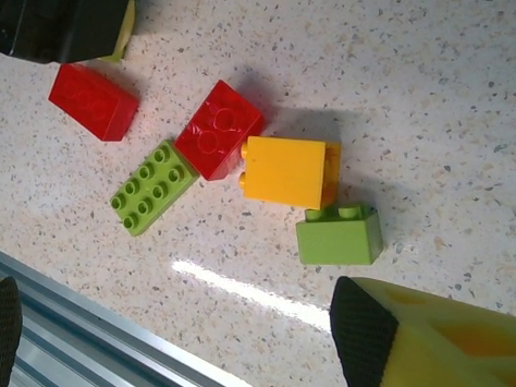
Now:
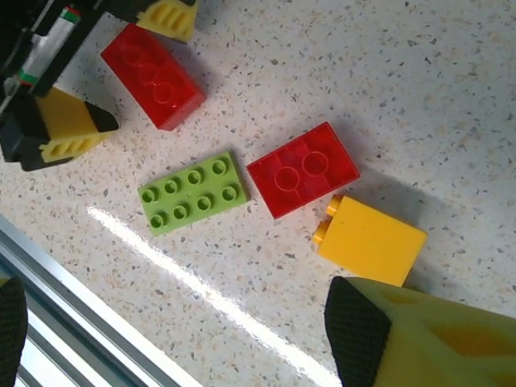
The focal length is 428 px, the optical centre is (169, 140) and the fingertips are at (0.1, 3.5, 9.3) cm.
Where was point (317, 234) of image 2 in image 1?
[241, 180]
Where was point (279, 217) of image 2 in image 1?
[211, 178]
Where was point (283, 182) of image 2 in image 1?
[205, 146]
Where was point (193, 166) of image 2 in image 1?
[143, 163]
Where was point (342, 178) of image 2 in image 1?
[249, 123]
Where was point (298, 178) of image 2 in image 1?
[216, 137]
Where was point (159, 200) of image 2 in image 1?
[126, 203]
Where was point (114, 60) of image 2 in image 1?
[59, 99]
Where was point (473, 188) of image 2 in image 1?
[375, 89]
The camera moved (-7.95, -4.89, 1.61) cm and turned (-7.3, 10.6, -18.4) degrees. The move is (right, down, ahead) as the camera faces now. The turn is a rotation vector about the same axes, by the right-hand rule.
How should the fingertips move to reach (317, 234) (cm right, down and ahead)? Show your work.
Match in image 1: (241, 180)
Lens distortion: small
Corrected for the turn = (241, 180) rotated by (7.3, -10.6, 18.4) degrees = (155, 134)
Parallax in x = 155 − 317 = -162 px
Pixels from centre = 155 − 169 = -14 px
Depth = (focal length × move right − pixels from centre × move ahead) ÷ parallax = (428 × (-7.95) − (-14) × 1.61) ÷ (-162) = (-3402.6 − (-22.54)) ÷ (-162) = -3380.06 ÷ (-162) = 20.9 cm
Right of the camera = (x − centre x) × depth ÷ focal length = (317 − 169) × 20.9 ÷ 428 = 7.2 cm
Down from the camera = (y − centre y) × depth ÷ focal length = (234 − 140) × 20.9 ÷ 428 = 4.6 cm
From the fingertips = (right, down, depth) − fingertips = (7.2, 4.6, 20.9) − (0.1, 3.5, 9.3) = (7.1, 1.1, 11.6) cm
If I closed now, would that point be between the fingertips? no
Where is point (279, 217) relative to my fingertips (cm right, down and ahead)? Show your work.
Match in image 1: (211, 178)
Lens distortion: small
Corrected for the turn = (211, 178) rotated by (7.3, -10.6, 18.4) degrees = (127, 123)
Parallax in x = 127 − 279 = -152 px
Pixels from centre = 127 − 169 = -42 px
Depth = (focal length × move right − pixels from centre × move ahead) ÷ parallax = (428 × (-7.95) − (-42) × 1.61) ÷ (-152) = (-3402.6 − (-67.62)) ÷ (-152) = -3334.98 ÷ (-152) = 21.9 cm
Right of the camera = (x − centre x) × depth ÷ focal length = (279 − 169) × 21.9 ÷ 428 = 5.6 cm
Down from the camera = (y − centre y) × depth ÷ focal length = (217 − 140) × 21.9 ÷ 428 = 3.9 cm
From the fingertips = (right, down, depth) − fingertips = (5.6, 3.9, 21.9) − (0.1, 3.5, 9.3) = (5.5, 0.4, 12.6) cm
If I closed now, would that point be between the fingertips? no
